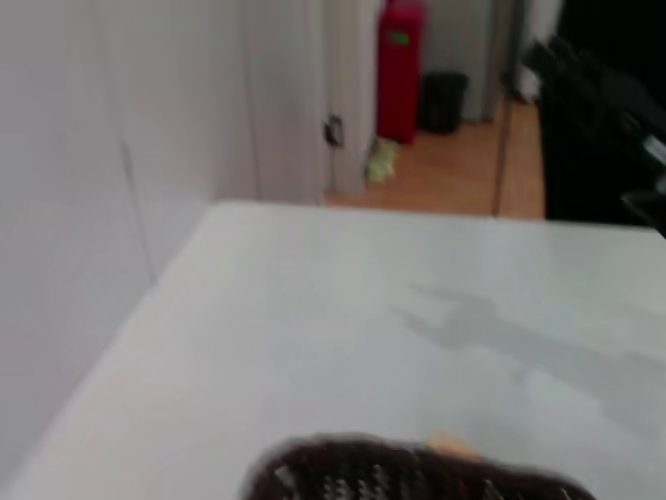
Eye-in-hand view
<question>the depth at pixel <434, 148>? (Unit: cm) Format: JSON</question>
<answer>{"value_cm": 243}</answer>
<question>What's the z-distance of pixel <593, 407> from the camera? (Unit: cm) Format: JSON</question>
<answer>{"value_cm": 56}</answer>
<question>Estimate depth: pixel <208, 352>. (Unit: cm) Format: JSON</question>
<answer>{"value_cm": 62}</answer>
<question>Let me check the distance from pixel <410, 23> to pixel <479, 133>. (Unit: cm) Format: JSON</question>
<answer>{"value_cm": 61}</answer>
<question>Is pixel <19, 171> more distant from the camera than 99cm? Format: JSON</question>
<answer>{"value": false}</answer>
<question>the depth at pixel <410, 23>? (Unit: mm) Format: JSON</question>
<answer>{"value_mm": 2138}</answer>
